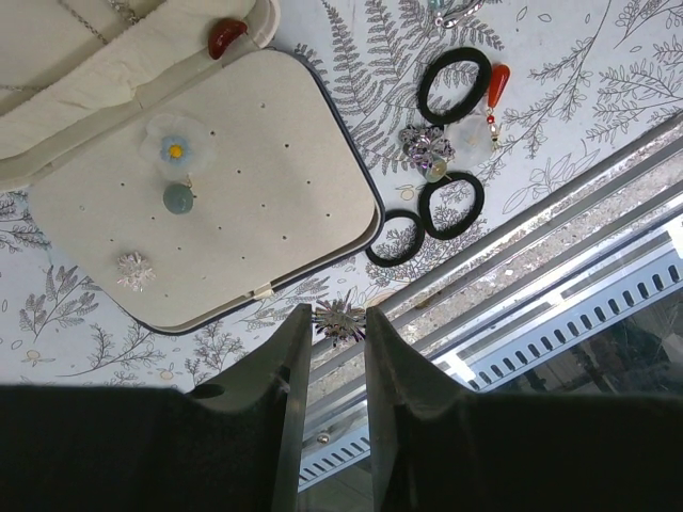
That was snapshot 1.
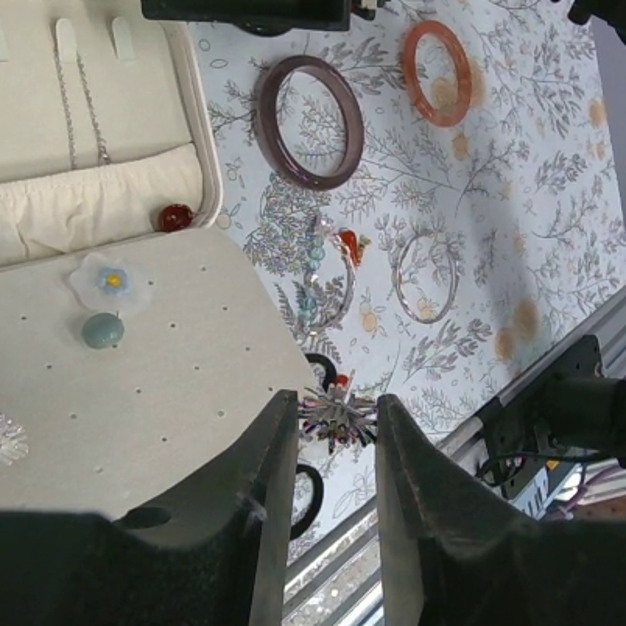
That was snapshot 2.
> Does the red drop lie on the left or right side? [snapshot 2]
left
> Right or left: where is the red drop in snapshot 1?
right
